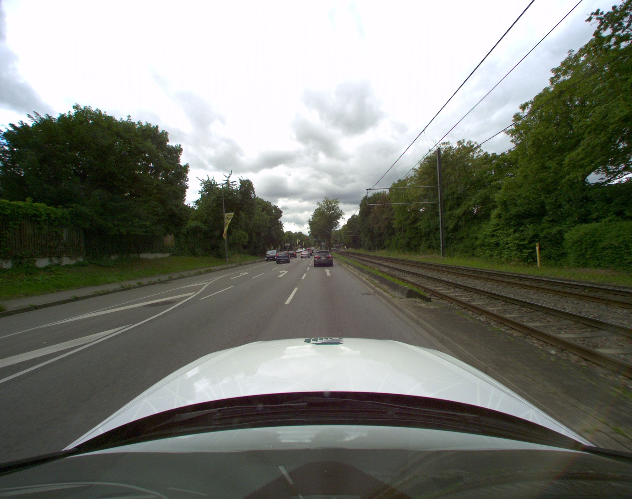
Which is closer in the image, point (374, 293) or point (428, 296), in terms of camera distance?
point (428, 296)

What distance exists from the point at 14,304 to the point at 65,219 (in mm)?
8385

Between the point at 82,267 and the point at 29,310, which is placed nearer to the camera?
the point at 29,310

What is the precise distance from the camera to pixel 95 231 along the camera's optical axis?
55.1 ft

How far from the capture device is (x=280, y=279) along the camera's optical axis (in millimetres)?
12784

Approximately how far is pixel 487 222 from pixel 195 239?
105 ft

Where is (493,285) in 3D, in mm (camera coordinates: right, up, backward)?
(6724, -1440, -9180)

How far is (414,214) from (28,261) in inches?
1326

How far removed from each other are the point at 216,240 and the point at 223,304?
32.3 m

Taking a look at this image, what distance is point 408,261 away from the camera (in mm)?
25591

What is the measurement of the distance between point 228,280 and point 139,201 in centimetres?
1081

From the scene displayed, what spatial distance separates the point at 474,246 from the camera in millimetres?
21449

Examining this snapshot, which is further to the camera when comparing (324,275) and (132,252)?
(132,252)

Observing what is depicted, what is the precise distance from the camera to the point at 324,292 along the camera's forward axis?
859cm

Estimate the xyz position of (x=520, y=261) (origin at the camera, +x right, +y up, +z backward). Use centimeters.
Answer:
(1320, -84, -1556)

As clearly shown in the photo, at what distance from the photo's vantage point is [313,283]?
35.8 ft

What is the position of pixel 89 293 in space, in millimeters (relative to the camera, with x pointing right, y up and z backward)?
(-9933, -1942, -10155)

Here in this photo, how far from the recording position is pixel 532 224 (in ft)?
46.7

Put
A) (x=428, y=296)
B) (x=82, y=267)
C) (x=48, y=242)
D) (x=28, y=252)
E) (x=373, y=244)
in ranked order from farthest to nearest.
(x=373, y=244)
(x=82, y=267)
(x=48, y=242)
(x=28, y=252)
(x=428, y=296)

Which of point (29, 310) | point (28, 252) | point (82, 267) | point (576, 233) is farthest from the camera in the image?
point (82, 267)

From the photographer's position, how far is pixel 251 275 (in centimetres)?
1549

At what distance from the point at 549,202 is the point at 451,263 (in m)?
7.14

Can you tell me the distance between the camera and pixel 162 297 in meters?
8.47
